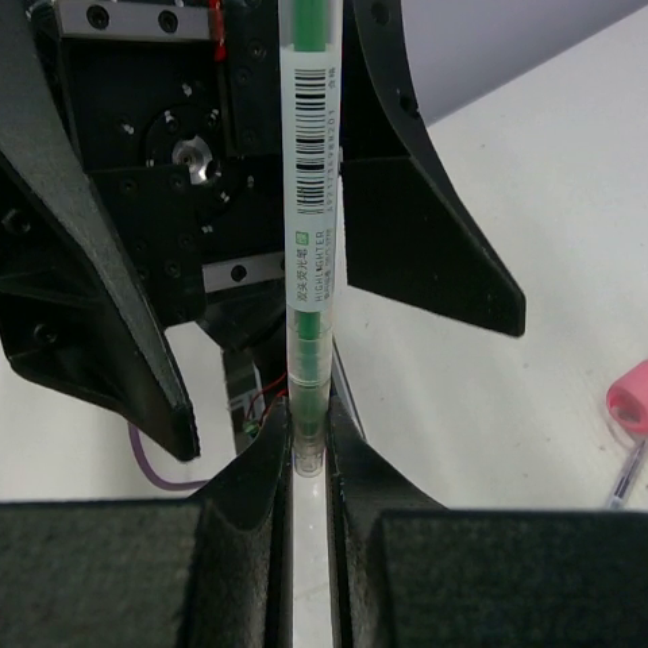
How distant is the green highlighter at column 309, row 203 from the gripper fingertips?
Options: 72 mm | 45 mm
72 mm
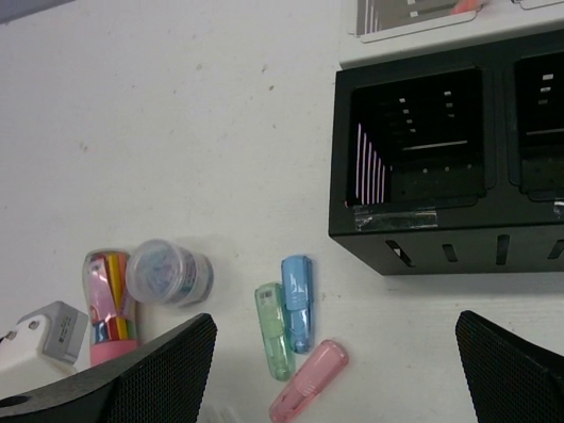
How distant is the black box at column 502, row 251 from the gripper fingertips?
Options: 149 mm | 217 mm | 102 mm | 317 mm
149 mm
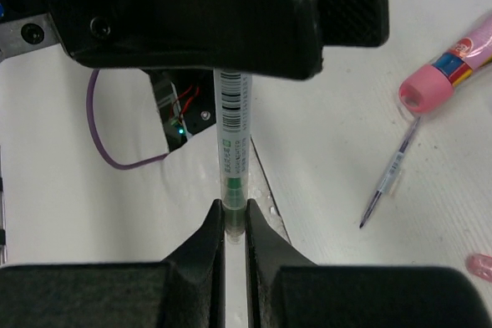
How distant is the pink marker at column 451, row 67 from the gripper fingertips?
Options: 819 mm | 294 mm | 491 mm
294 mm
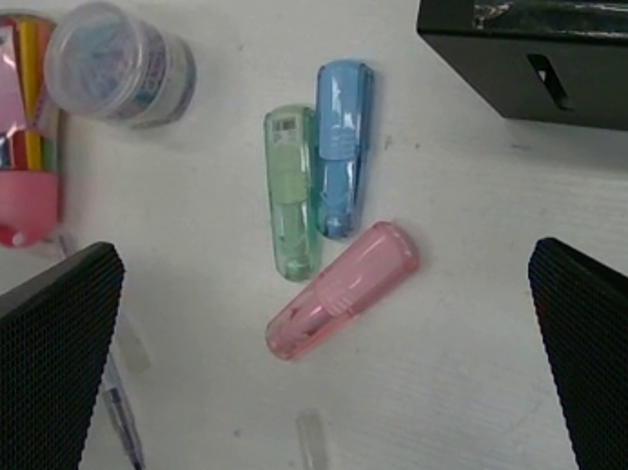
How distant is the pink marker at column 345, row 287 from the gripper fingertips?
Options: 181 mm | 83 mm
181 mm
